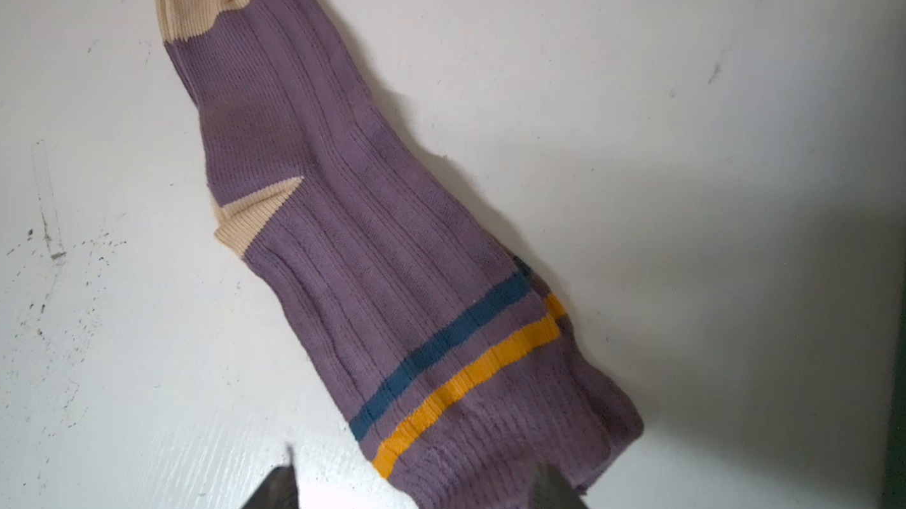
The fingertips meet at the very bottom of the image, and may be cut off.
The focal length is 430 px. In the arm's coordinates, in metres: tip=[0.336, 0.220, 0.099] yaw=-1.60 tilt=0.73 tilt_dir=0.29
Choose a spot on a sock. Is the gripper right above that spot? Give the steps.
Sock: pixel (467, 394)
Going straight down, the gripper lands at: (463, 428)
Error right in the picture: about 0.003 m
Error up in the picture: about 0.012 m
Picture right, in the arm's axes = (cos(yaw), sin(yaw)) = (cos(-1.60), sin(-1.60)) = (-0.029, -1.000)
Picture up, in the arm's axes = (-sin(yaw), cos(yaw)) = (1.000, -0.029)
Move = error right * picture right + error up * picture up = 0.003 * (-0.029, -1.000) + 0.012 * (1.000, -0.029) = (0.012, -0.003) m
New position = tip + move = (0.336, 0.220) + (0.012, -0.003) = (0.348, 0.217) m
Distance to move = sqrt(0.012^2 + (-0.003)^2) = 0.012 m
Lined up (within 0.02 m)? 0.012 < 0.02, so yes
